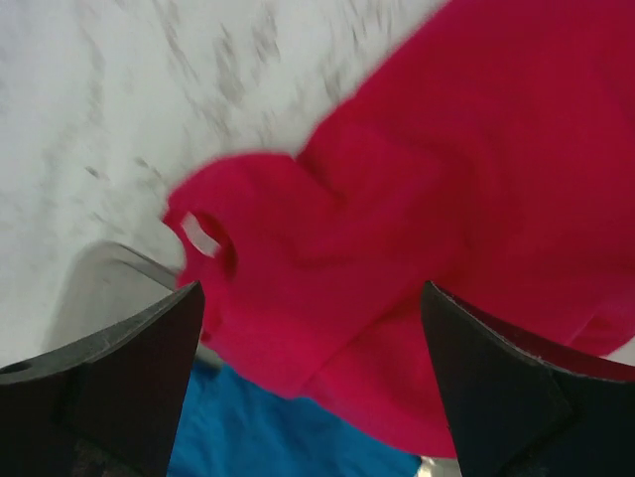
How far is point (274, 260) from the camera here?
0.285 m

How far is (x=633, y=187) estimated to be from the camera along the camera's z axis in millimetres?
256

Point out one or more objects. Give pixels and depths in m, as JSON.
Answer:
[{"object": "red t-shirt", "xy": [446, 199], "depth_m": 0.281}]

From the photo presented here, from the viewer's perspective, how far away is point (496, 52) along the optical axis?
0.939 feet

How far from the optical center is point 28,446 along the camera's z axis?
62 mm

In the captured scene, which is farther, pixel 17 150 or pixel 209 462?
pixel 17 150

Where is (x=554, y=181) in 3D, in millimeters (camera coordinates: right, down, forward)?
(168, -41, 271)

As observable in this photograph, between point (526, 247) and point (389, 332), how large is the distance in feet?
0.379

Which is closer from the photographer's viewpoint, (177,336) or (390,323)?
(177,336)

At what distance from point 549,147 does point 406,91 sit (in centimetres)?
11.2

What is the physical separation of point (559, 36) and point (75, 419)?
0.346 meters

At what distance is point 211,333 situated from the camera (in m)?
0.284

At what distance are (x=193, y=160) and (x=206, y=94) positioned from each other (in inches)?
2.60

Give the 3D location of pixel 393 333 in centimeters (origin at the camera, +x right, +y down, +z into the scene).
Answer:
(5.3, 6.3, 26.2)

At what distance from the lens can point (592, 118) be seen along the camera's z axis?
26.8 centimetres

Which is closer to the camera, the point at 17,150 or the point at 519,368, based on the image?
the point at 519,368

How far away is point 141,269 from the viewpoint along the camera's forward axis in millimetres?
404

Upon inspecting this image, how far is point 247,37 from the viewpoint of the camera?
37.0 centimetres
